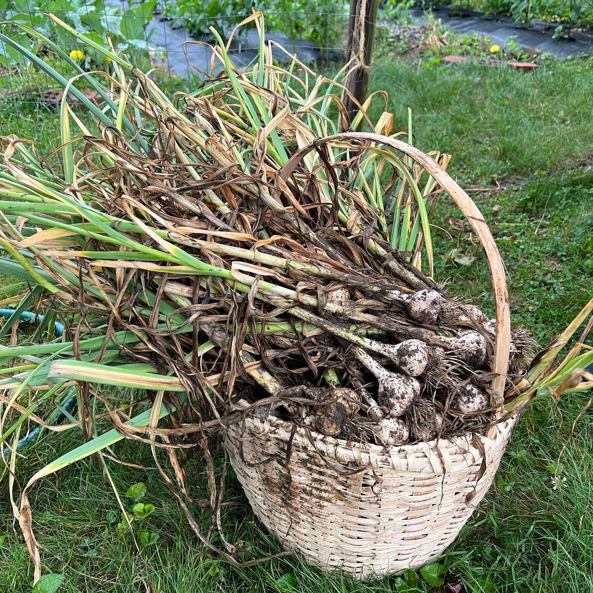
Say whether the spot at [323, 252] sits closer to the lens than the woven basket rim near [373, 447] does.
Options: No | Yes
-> No
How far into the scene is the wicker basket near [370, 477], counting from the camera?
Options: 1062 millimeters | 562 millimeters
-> 1062 millimeters
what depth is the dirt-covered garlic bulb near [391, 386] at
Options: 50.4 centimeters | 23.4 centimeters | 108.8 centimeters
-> 108.8 centimeters
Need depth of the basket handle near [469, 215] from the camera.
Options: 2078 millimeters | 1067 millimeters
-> 1067 millimeters
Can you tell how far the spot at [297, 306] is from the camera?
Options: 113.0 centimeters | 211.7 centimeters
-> 113.0 centimeters
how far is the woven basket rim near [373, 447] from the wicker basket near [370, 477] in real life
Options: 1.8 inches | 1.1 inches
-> 1.8 inches
